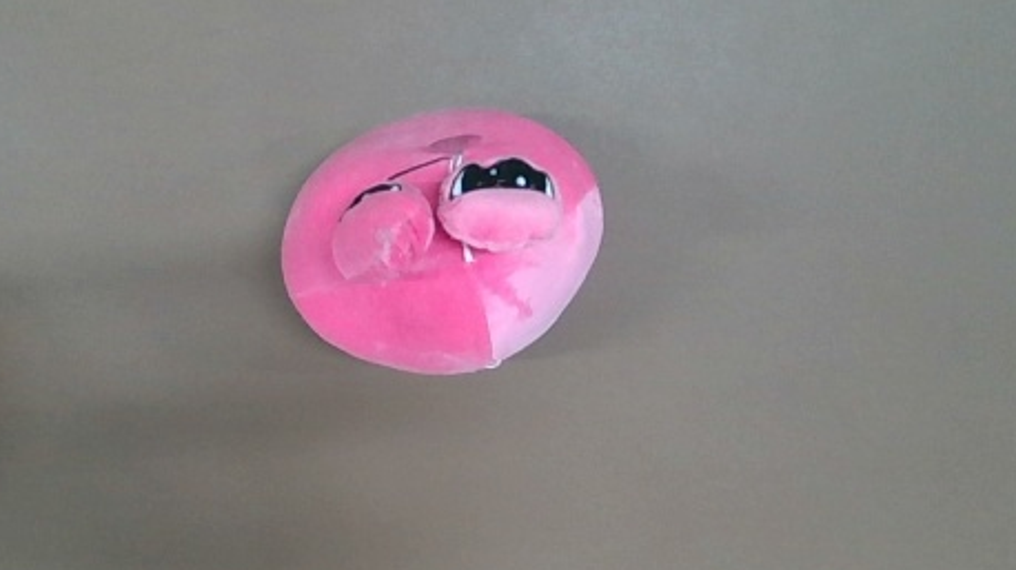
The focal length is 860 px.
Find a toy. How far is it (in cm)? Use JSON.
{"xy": [442, 242], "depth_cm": 41.5}
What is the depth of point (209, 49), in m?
0.553
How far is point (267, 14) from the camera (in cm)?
54.7
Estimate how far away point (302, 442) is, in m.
0.610
